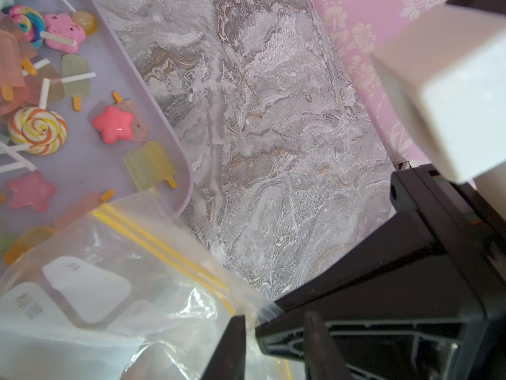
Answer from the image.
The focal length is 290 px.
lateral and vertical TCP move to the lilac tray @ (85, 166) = 5 inches to the left / 0 inches up
